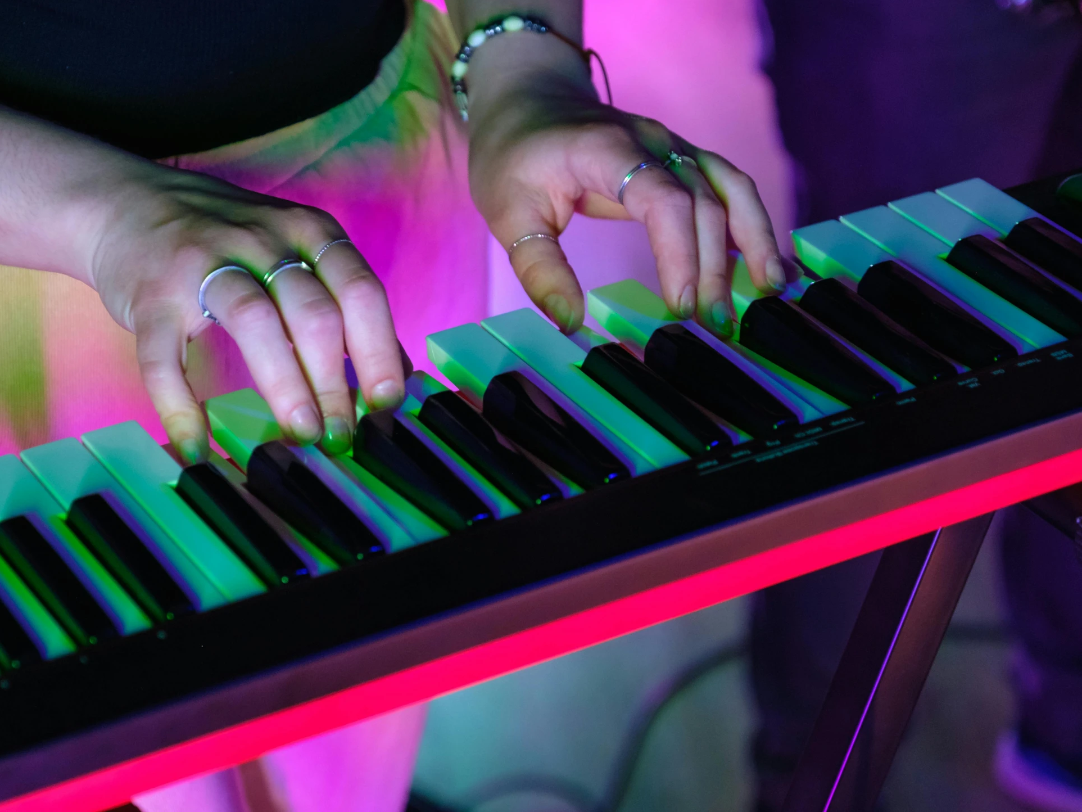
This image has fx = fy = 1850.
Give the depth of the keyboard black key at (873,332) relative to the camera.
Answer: Around 76.4 cm.
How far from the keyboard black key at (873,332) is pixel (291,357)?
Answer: Around 24.3 cm.
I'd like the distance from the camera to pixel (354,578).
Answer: Around 65.4 cm.
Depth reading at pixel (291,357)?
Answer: Around 71.2 cm.
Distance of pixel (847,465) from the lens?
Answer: Around 70.3 cm.
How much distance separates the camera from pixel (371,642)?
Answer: Around 63.2 cm.
